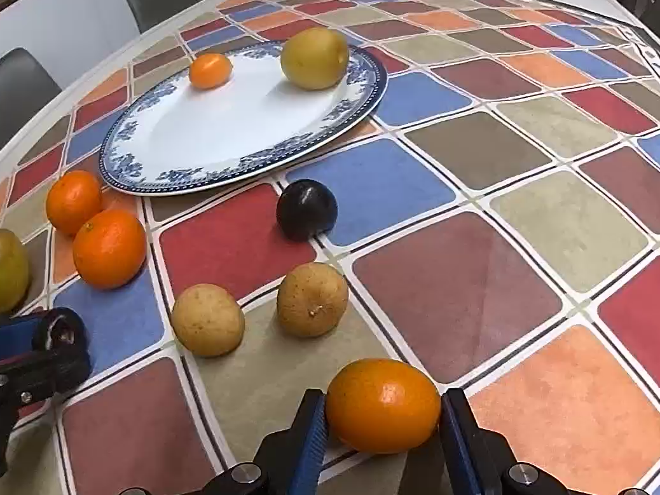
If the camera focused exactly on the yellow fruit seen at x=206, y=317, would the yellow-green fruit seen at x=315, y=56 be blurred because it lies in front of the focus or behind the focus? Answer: behind the focus
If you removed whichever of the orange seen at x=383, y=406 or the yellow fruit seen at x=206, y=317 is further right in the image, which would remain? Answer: the yellow fruit
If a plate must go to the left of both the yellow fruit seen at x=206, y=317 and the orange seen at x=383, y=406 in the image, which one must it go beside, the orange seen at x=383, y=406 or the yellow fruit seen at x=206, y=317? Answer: the yellow fruit
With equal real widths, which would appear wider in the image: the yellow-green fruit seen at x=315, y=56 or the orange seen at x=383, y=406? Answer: the orange
